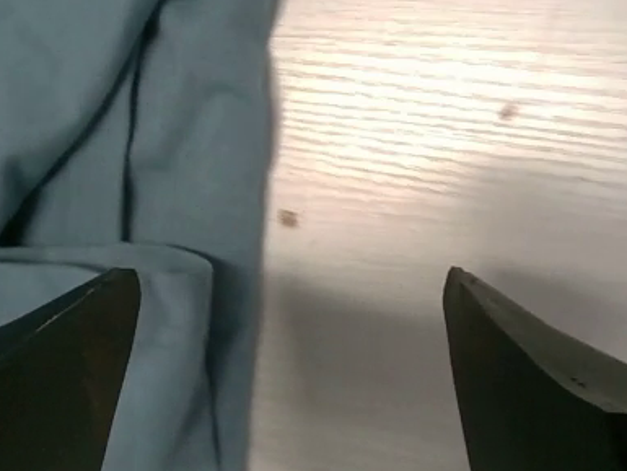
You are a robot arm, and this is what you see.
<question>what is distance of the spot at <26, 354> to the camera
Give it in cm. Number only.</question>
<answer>9.5</answer>
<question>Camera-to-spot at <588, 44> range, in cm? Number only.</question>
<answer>17.2</answer>
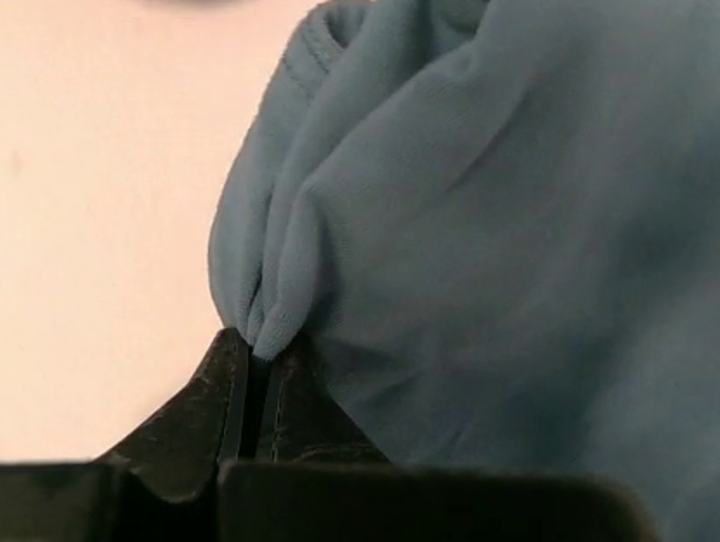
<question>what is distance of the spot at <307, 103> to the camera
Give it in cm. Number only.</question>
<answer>13.4</answer>
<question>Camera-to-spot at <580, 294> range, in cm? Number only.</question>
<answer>16.8</answer>
